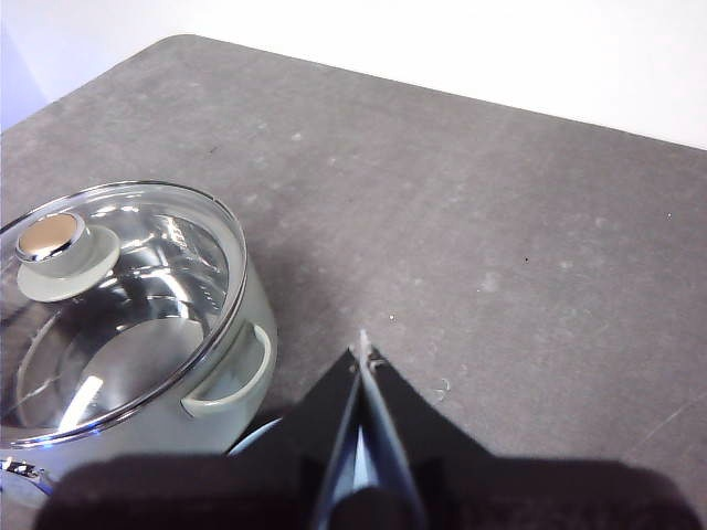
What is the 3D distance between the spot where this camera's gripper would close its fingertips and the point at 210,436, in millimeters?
281

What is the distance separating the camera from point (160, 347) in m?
0.487

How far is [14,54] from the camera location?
119.7cm

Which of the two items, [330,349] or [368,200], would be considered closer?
[330,349]

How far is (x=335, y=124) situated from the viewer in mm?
743

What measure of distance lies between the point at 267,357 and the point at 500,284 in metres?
0.281

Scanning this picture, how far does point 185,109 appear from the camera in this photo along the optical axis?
785 mm

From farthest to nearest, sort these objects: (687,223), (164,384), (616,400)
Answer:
(687,223) > (616,400) > (164,384)

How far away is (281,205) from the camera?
62.9cm

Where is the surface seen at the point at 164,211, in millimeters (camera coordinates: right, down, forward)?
(-172, -45, 432)

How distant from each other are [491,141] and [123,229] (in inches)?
19.09

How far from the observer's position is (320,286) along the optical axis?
0.540m

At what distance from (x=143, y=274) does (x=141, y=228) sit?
0.056m

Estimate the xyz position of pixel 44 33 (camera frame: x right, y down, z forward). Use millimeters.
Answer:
(-716, -520, 1122)

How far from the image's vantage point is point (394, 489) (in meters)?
0.086

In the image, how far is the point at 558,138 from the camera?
0.687 metres

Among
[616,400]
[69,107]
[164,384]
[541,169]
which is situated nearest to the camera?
[164,384]

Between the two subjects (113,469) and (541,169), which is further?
(541,169)

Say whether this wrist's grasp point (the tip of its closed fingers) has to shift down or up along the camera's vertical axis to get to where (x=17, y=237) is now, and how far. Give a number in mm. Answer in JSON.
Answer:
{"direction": "up", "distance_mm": 46}

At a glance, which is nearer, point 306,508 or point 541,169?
point 306,508

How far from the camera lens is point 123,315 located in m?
0.495

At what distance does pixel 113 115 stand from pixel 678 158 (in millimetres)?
815

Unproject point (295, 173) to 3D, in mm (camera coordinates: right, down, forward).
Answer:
(-90, -121, 670)

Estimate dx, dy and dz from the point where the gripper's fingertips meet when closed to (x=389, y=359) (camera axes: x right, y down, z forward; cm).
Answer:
(2.6, 6.6, 34.3)

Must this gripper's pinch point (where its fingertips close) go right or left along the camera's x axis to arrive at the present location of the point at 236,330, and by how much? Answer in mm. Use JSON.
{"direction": "left", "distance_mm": 90}

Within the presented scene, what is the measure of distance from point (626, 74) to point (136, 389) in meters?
0.679

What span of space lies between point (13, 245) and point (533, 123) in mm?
638
